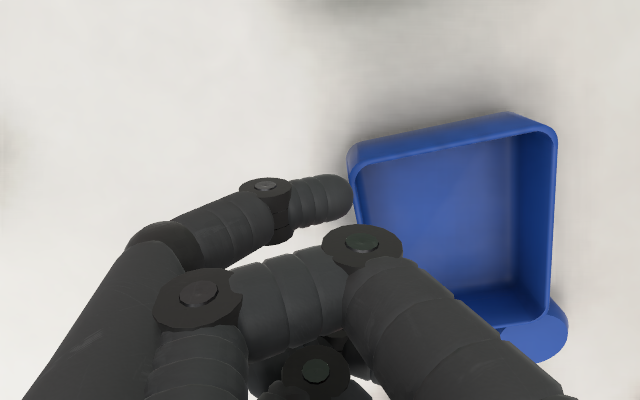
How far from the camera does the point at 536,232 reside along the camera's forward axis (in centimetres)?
17.8

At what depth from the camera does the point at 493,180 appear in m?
0.190

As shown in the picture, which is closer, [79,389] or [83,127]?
[79,389]

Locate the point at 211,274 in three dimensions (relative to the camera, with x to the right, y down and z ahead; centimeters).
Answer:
(-2.1, 1.4, 6.8)

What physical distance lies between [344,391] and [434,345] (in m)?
0.044

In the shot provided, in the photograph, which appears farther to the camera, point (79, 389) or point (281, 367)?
point (281, 367)

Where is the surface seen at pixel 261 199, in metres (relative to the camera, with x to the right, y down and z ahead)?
(-0.017, 0.000, 0.100)

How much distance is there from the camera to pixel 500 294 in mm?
210

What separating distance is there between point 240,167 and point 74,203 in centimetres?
10.1

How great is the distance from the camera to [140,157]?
192 millimetres

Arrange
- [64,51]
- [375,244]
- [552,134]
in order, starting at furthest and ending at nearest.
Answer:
[64,51] → [552,134] → [375,244]

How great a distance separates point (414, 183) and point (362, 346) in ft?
0.465

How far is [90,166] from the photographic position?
19.5 cm

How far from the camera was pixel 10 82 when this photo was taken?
17.7 cm

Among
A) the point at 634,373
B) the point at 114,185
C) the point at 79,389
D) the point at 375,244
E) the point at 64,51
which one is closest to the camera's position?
the point at 79,389

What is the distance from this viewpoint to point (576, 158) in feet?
0.615

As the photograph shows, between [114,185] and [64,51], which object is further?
[114,185]

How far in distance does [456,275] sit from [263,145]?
0.139 metres

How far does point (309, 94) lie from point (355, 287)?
13.1 centimetres

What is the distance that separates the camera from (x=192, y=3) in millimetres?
161

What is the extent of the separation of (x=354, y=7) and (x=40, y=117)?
16.9cm

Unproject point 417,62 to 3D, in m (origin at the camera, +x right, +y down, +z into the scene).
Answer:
(0.047, -0.066, 0.170)

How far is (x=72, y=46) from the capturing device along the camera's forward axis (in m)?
0.170
